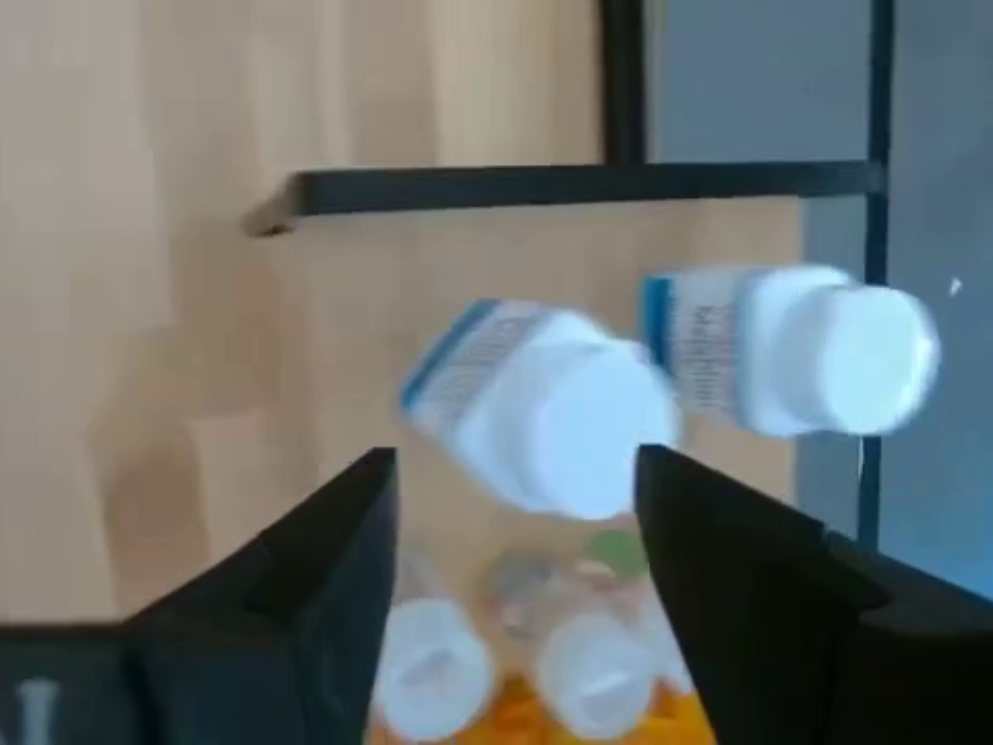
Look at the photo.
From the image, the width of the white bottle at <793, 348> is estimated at 4.8cm.
